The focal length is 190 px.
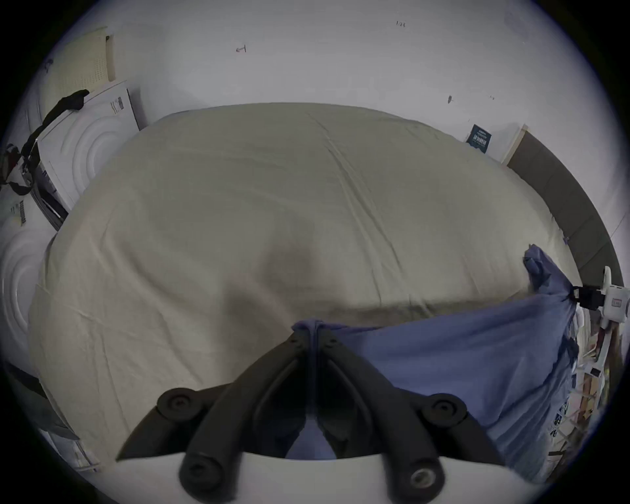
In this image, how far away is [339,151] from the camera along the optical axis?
0.322 m

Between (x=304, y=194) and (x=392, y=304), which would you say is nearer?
(x=392, y=304)

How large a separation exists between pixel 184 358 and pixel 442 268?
297 millimetres

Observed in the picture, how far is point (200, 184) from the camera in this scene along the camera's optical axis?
0.242 meters

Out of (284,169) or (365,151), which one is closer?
(284,169)

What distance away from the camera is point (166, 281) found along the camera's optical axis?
0.159m

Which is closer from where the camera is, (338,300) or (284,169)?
(338,300)

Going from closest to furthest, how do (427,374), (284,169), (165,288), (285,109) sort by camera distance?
(427,374) → (165,288) → (284,169) → (285,109)

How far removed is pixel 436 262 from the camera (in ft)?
0.664

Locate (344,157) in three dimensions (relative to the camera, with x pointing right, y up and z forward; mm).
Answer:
(53, 174, 309)

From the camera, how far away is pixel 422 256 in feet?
0.673

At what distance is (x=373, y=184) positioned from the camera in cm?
26.9

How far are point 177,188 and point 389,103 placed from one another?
905 millimetres

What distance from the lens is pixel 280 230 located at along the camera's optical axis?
20.6 cm

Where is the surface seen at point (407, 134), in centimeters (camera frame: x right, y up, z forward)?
(28.9, 37.5, 46.4)

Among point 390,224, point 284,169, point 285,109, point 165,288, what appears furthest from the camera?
point 285,109

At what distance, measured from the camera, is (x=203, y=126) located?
0.396 meters

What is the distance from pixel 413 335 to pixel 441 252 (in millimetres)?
128

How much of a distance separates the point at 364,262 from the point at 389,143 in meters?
0.357

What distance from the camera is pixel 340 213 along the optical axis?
22.7 centimetres

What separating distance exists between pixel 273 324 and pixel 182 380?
0.347 feet

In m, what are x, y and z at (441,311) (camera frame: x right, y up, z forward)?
(0.139, -0.065, 0.168)

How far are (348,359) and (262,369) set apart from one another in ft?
0.127
